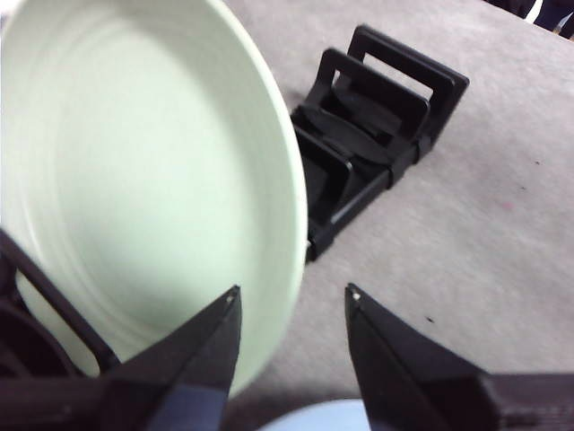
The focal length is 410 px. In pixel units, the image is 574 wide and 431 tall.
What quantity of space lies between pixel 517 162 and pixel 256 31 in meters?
0.34

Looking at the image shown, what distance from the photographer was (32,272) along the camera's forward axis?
0.615 ft

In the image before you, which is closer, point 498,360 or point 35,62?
point 35,62

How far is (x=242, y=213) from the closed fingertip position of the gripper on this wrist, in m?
0.05

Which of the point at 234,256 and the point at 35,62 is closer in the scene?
the point at 234,256

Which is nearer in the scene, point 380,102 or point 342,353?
point 342,353

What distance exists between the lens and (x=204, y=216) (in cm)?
18.6

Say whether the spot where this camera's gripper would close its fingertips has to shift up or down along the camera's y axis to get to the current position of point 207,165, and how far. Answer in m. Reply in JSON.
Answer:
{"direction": "up", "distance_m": 0.049}

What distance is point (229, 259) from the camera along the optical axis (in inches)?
7.09

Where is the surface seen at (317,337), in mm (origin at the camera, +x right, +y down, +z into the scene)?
(15, 79, 268)

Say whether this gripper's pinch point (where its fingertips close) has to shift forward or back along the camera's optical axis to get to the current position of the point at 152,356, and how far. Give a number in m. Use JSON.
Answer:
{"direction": "back", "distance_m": 0.046}

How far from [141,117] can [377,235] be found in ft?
0.67

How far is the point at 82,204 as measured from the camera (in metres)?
0.22

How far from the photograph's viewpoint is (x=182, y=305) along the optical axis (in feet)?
0.65

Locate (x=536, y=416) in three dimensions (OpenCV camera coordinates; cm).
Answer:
(3.1, 2.6, 5.2)

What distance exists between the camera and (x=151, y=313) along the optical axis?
210 millimetres

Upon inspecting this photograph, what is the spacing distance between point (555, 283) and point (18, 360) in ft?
1.22

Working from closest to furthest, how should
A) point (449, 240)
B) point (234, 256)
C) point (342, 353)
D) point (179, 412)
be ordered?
point (179, 412), point (234, 256), point (342, 353), point (449, 240)

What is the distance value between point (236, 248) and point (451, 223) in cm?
23.9

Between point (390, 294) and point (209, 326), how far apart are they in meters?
0.22

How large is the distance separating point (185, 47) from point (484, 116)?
1.346ft

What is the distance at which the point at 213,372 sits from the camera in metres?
0.10

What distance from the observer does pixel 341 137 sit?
0.38m

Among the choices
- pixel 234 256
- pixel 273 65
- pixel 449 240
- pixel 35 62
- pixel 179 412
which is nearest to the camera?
pixel 179 412

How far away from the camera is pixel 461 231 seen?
0.35m

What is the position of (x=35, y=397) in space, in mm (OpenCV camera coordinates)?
(-34, 24, 54)

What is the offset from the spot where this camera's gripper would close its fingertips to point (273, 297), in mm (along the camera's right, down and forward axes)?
(-8, 4, 22)
